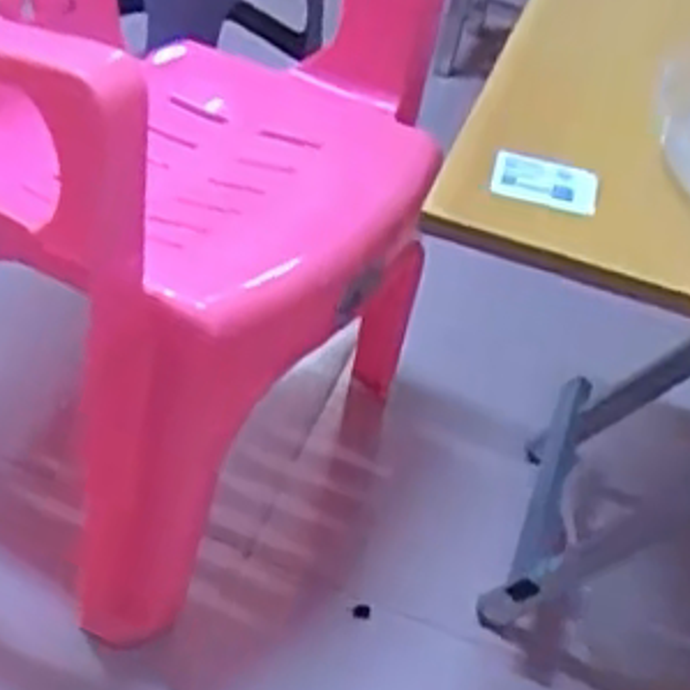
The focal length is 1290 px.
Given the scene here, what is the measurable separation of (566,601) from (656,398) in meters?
0.21

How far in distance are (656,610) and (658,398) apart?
0.20m

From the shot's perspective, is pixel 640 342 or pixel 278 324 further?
pixel 640 342

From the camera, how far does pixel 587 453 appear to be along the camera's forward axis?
4.368ft

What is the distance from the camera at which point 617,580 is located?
3.786 feet

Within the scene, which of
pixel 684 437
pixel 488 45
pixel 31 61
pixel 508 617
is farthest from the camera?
pixel 488 45

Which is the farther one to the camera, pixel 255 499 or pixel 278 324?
pixel 255 499

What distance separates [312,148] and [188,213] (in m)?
0.15

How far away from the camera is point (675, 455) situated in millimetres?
1292

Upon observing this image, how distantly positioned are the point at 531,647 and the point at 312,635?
190 mm

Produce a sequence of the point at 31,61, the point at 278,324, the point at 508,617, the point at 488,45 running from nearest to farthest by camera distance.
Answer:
1. the point at 31,61
2. the point at 278,324
3. the point at 508,617
4. the point at 488,45

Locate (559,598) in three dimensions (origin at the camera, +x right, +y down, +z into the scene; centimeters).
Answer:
(18.4, 21.9, 116.5)

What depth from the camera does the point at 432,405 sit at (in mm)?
1390

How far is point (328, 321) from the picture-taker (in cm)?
102.4

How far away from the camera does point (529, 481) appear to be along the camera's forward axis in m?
1.33

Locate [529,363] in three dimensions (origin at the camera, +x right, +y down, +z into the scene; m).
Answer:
(0.185, 0.018, 1.342)

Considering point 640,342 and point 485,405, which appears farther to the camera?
point 485,405

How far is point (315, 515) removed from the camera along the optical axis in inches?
48.46

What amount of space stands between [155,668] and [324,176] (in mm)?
485

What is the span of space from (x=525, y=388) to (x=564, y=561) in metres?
0.24

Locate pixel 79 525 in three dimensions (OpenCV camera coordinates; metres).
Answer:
(-0.251, 0.170, 1.219)

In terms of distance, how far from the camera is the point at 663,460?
129.9 cm

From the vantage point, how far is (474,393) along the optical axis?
1401mm
